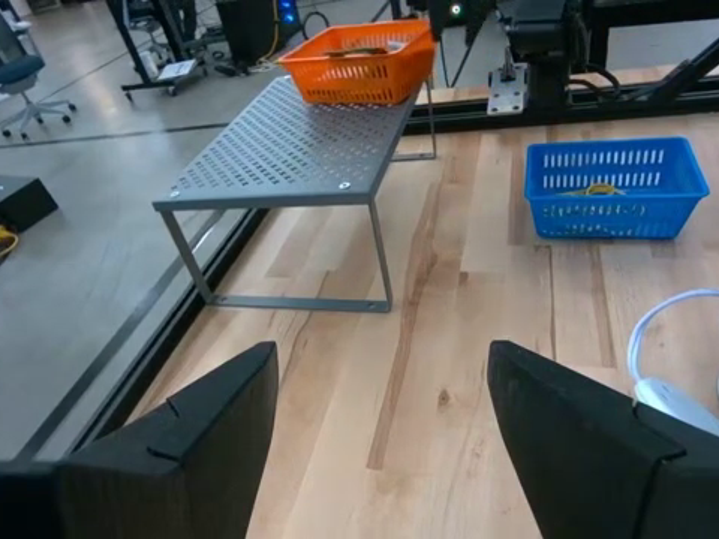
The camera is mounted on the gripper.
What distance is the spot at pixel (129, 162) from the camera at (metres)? 3.209
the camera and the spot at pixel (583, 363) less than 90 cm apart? yes
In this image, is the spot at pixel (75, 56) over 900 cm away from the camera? no
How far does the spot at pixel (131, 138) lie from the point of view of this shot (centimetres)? 355.1
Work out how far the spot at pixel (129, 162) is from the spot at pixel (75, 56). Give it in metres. 2.995
